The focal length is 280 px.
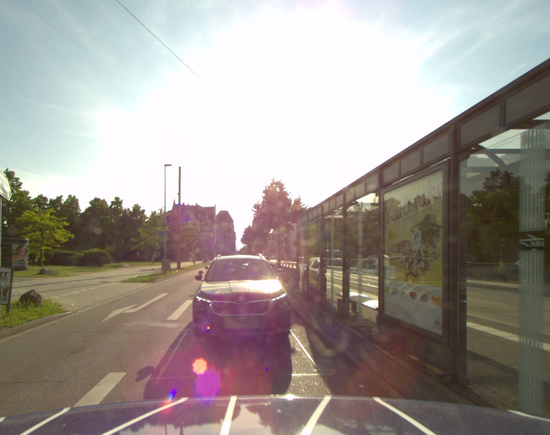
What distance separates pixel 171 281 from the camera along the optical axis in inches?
656

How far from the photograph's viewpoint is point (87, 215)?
4592 cm

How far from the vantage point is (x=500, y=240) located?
25373 millimetres

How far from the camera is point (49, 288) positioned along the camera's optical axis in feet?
36.2

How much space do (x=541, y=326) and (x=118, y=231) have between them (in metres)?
60.5

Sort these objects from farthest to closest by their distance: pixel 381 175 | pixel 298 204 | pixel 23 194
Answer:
1. pixel 23 194
2. pixel 298 204
3. pixel 381 175

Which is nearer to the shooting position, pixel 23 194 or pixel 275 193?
pixel 275 193

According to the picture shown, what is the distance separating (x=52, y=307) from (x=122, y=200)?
177ft

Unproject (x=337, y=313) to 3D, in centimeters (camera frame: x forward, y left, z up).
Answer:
(615, -133, -212)

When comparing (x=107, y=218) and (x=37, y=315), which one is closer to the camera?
(x=37, y=315)

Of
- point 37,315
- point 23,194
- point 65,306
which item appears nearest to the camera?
point 37,315

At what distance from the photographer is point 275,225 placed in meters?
17.3

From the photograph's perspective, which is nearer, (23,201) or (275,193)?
(275,193)

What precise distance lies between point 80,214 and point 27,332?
4959 cm

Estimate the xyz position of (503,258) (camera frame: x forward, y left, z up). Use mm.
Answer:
(25137, -18029, -3553)

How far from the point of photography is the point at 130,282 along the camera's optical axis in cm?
1486

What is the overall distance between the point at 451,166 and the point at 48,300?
11561 millimetres

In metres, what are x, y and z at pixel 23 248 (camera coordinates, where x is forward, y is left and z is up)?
(18.92, 19.63, -2.29)

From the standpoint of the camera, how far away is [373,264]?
29203 mm

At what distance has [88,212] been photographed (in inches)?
1940

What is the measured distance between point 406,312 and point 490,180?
2.44m

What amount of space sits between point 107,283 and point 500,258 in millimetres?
29434

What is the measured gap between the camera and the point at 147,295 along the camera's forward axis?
10649 millimetres
